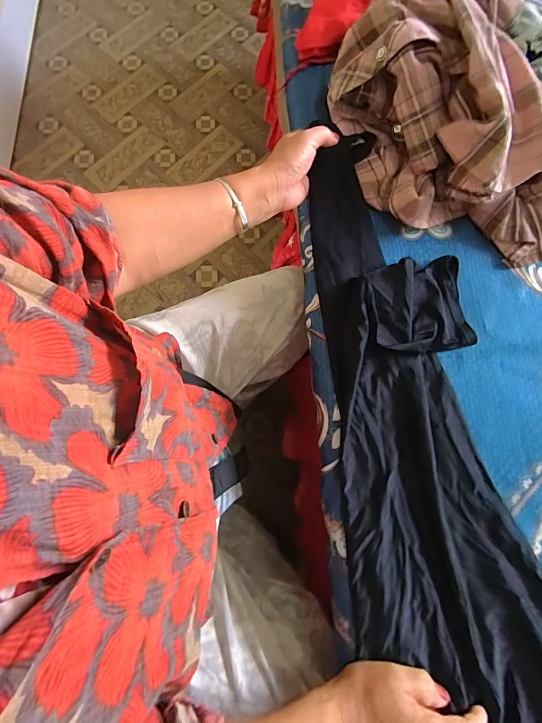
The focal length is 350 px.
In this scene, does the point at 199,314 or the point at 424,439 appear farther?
the point at 199,314

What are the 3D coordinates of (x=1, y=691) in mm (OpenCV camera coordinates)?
(-94, 111, 130)

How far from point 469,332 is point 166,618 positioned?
0.409 metres

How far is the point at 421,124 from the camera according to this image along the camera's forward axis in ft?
1.298

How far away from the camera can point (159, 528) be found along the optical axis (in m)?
0.229

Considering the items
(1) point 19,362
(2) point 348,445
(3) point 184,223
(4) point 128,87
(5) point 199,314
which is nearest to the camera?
(1) point 19,362

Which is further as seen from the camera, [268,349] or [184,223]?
[268,349]

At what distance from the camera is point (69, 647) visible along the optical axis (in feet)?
0.572

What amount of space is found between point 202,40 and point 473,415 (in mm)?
1346

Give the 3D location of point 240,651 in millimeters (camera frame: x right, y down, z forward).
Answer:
(-36, 300, 415)

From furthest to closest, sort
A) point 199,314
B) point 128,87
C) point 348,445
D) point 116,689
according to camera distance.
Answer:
point 128,87
point 199,314
point 348,445
point 116,689

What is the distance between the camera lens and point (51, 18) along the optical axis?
104.6cm

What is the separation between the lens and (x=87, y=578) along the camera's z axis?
7.27 inches

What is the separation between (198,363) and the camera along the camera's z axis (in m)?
0.462

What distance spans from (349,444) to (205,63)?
4.119 ft

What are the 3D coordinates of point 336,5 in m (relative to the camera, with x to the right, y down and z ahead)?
(0.089, -0.495, 0.438)

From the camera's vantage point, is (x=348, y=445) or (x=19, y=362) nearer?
(x=19, y=362)

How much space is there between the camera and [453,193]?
0.421m

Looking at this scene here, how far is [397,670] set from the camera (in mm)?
374

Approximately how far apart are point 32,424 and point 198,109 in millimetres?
1177

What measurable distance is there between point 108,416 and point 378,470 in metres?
0.291

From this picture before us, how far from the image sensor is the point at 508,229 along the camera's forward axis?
0.441 metres

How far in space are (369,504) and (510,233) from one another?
365 mm
